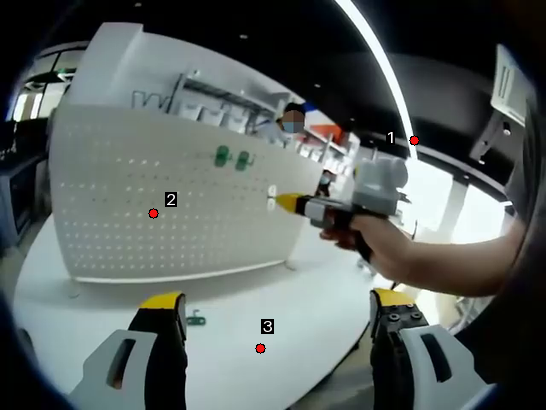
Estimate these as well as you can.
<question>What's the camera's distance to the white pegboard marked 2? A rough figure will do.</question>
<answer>0.30 m.</answer>
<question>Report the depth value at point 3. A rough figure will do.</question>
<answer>0.28 m.</answer>
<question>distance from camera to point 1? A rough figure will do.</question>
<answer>3.07 m.</answer>
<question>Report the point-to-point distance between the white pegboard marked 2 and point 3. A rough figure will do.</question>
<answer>0.34 m.</answer>
